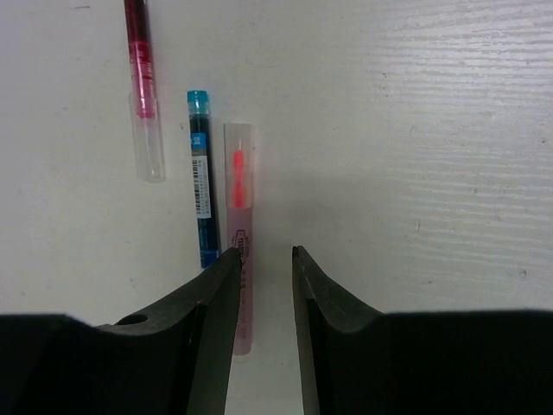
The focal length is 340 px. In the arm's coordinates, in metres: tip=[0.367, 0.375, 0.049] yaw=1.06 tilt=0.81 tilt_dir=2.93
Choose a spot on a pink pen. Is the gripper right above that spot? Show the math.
Pink pen: at (240, 216)
Where the gripper would land: (277, 246)
Error right in the image ≈ -0.018 m
Error up in the image ≈ 0.014 m
Image right, in the arm's axes = (cos(yaw), sin(yaw)) = (cos(1.06), sin(1.06)) = (0.489, 0.872)
Image up, in the arm's axes = (-sin(yaw), cos(yaw)) = (-0.872, 0.489)
Move = error right · image right + error up · image up = -0.018 · (0.489, 0.872) + 0.014 · (-0.872, 0.489) = (-0.021, -0.009) m
Target = tip + move = (0.367, 0.375) + (-0.021, -0.009) = (0.346, 0.366) m
Distance to move = √((-0.021)² + (-0.009)²) = 0.023 m
Lined up (within 0.02 m)? 0.023 ≥ 0.02, so no
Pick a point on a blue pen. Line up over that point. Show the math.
Blue pen: at (203, 181)
Where the gripper would land: (277, 246)
Error right in the image ≈ -0.036 m
Error up in the image ≈ 0.031 m
Image right, in the arm's axes = (cos(yaw), sin(yaw)) = (cos(1.06), sin(1.06)) = (0.489, 0.872)
Image up, in the arm's axes = (-sin(yaw), cos(yaw)) = (-0.872, 0.489)
Move = error right · image right + error up · image up = -0.036 · (0.489, 0.872) + 0.031 · (-0.872, 0.489) = (-0.045, -0.016) m
Target = tip + move = (0.367, 0.375) + (-0.045, -0.016) = (0.322, 0.359) m
Distance to move = √((-0.045)² + (-0.016)²) = 0.048 m
Lined up before the move (within 0.02 m)? 0.048 ≥ 0.02, so no
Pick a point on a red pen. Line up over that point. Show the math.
Red pen: at (139, 78)
Where the gripper would land: (277, 246)
Error right in the image ≈ -0.068 m
Error up in the image ≈ 0.082 m
Image right, in the arm's axes = (cos(yaw), sin(yaw)) = (cos(1.06), sin(1.06)) = (0.489, 0.872)
Image up, in the arm's axes = (-sin(yaw), cos(yaw)) = (-0.872, 0.489)
Move = error right · image right + error up · image up = -0.068 · (0.489, 0.872) + 0.082 · (-0.872, 0.489) = (-0.105, -0.019) m
Target = tip + move = (0.367, 0.375) + (-0.105, -0.019) = (0.262, 0.356) m
Distance to move = √((-0.105)² + (-0.019)²) = 0.107 m
Lined up before the move (within 0.02 m)? 0.107 ≥ 0.02, so no
